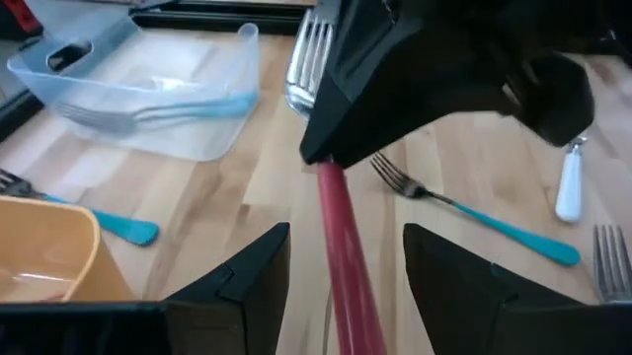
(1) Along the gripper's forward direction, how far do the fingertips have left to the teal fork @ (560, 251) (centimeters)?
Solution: 10.9 centimeters.
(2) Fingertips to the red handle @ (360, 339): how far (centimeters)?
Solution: 3.3 centimeters.
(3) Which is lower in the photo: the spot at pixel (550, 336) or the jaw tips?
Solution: The spot at pixel (550, 336).
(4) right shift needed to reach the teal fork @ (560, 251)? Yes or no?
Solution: Yes.
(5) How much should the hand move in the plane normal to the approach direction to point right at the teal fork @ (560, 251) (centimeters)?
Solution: Right by 17.1 centimeters, down by 7.6 centimeters.
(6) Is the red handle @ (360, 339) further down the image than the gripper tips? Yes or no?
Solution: Yes.
